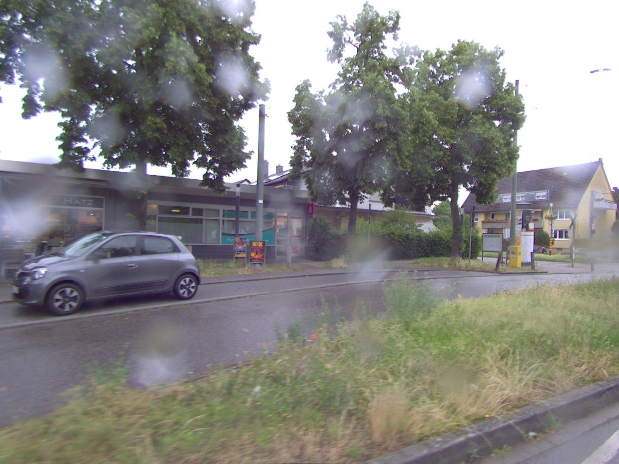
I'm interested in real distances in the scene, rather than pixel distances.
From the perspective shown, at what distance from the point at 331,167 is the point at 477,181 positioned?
11073 mm

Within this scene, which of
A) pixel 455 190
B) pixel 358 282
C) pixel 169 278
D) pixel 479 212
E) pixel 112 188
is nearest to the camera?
pixel 169 278

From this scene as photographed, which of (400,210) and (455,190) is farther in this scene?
(400,210)

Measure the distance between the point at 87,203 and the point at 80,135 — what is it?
4.44m

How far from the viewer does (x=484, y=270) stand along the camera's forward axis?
18744mm

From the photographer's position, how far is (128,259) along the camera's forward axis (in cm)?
783

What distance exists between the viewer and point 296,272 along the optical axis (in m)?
14.0

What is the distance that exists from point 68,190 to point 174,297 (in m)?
11.9

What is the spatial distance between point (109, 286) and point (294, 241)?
17123 millimetres

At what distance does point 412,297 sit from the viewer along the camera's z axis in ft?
16.1

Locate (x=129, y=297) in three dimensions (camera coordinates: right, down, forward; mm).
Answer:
(-4016, 1411, 8461)

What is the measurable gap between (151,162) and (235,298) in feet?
21.4

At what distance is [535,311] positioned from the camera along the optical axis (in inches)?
209

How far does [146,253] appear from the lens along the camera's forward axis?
8200 millimetres

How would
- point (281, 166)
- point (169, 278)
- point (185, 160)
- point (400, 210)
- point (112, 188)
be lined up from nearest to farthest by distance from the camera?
point (169, 278), point (185, 160), point (112, 188), point (400, 210), point (281, 166)

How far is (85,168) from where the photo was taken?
16.2m

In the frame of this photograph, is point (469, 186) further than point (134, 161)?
Yes

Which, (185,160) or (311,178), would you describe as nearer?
(185,160)

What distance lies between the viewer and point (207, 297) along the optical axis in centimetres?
897

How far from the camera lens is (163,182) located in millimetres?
18053

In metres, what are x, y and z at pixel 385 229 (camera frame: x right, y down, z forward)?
(5.12, -0.14, 25.83)

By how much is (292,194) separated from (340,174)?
188 inches

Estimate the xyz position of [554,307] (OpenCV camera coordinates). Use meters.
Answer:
(3.48, 1.04, 5.45)
